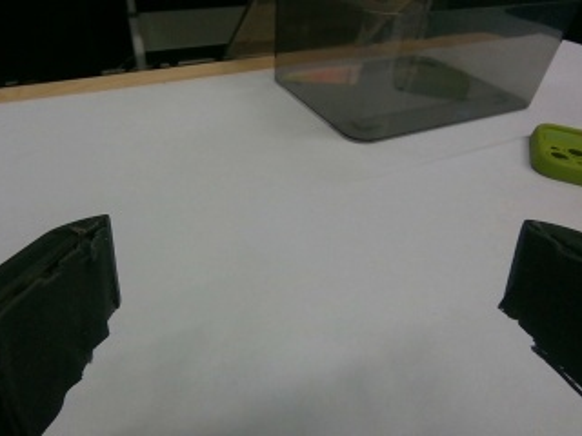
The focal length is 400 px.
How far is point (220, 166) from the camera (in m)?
0.288
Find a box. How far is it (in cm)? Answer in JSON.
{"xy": [401, 68], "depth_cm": 28.7}
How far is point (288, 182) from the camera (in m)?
0.277
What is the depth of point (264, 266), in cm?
21.5
